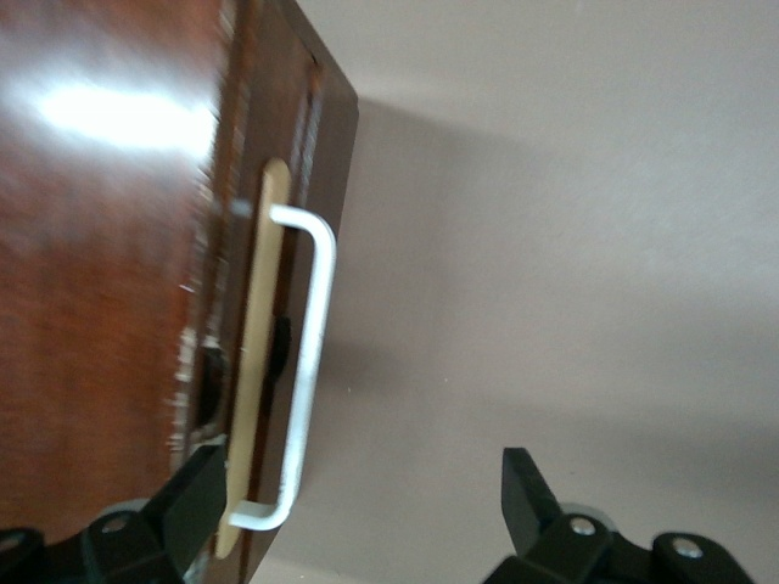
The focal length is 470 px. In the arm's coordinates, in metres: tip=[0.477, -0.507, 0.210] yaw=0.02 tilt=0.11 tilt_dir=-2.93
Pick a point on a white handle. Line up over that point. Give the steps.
White handle: pixel (252, 516)
Spot straight below the gripper: (411, 344)
Gap right in the image ≈ -0.070 m
Gap up in the image ≈ -0.058 m
Image right, in the arm's axes = (cos(yaw), sin(yaw)) = (cos(0.02), sin(0.02)) = (1.000, 0.020)
Image up, in the arm's axes = (-sin(yaw), cos(yaw)) = (-0.020, 1.000)
Move = gap right × image right + gap up × image up = -0.070 × (1.000, 0.020) + (-0.058) × (-0.020, 1.000) = (-0.069, -0.059) m
Target = tip + move = (0.477, -0.507) + (-0.069, -0.059) = (0.408, -0.566) m
Distance to move = √((-0.069)² + (-0.059)²) = 0.091 m
Lined up before the move (within 0.02 m)? 0.091 ≥ 0.02, so no
